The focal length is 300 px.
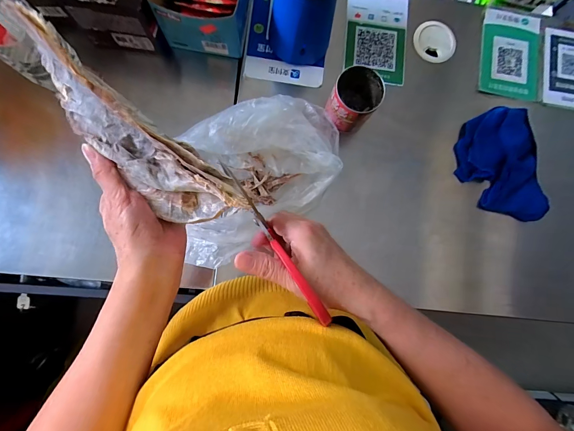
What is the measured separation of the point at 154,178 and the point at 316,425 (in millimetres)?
214

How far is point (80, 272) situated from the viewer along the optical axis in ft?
1.311

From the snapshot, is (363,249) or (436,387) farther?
(363,249)

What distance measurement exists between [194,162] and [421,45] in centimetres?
43.4

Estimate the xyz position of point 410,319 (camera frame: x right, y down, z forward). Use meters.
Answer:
(0.109, 0.091, 0.262)

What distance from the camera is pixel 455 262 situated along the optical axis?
6.072 feet

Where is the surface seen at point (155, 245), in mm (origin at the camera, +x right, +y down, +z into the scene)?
(-114, 26, 259)

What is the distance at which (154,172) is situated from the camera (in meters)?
0.253

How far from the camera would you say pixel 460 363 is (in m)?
0.259

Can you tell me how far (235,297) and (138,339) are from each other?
0.097 meters

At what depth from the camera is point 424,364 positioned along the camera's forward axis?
0.259 metres

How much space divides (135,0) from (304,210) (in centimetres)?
32.7

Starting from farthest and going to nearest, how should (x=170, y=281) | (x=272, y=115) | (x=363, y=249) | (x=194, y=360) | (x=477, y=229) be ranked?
(x=477, y=229) > (x=363, y=249) > (x=272, y=115) > (x=170, y=281) > (x=194, y=360)

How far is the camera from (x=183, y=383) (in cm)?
22.4

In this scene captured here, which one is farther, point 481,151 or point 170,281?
point 481,151

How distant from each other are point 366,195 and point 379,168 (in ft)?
0.155

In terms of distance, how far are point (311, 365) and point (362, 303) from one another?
0.067 metres

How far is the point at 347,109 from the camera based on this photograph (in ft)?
1.280

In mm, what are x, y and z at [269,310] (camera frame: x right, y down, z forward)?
(-18, 97, 305)

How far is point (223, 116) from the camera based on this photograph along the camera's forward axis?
378 millimetres

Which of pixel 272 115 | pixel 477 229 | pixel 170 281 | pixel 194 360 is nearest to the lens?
pixel 194 360

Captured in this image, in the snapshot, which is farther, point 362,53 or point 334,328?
point 362,53

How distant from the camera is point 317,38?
41.9 cm
